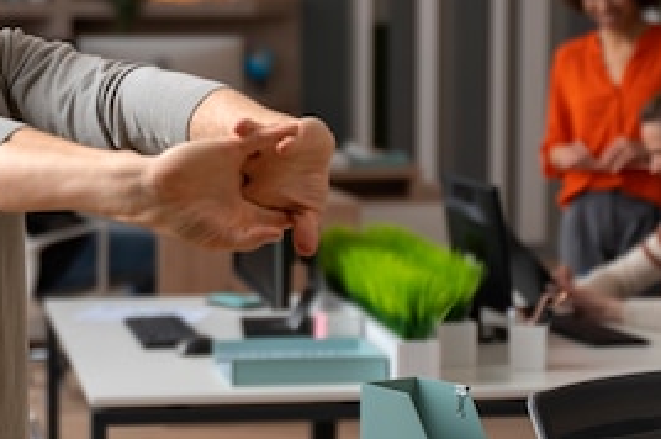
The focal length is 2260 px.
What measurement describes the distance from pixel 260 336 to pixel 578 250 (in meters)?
1.70

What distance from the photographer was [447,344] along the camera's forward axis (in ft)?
15.4

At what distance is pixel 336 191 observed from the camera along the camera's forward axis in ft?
28.5

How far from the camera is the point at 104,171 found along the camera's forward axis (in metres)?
1.89

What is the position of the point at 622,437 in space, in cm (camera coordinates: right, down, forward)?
(47, 35, 367)

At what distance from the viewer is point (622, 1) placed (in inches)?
252

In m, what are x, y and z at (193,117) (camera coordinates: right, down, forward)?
(-0.15, -0.11, 2.39)

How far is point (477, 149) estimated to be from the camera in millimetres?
12042

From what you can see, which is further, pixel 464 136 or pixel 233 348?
pixel 464 136

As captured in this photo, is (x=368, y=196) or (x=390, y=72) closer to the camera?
(x=368, y=196)

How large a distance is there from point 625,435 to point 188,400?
106 centimetres

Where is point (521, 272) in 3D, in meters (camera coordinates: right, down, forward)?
(0.47, 0.13, 5.53)

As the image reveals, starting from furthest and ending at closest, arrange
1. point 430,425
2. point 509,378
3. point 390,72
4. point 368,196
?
point 390,72 > point 368,196 > point 509,378 > point 430,425

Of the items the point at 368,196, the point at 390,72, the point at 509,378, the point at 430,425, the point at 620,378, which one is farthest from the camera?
the point at 390,72

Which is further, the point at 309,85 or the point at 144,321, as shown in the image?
the point at 309,85

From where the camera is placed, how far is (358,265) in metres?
4.85

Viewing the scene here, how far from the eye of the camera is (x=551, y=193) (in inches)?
477

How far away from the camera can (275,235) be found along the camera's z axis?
79.0 inches

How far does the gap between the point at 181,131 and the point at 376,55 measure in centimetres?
958

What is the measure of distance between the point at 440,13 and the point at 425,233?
3407 millimetres

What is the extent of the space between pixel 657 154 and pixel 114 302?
138 cm

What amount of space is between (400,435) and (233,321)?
2564 mm

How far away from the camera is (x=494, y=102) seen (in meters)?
12.0
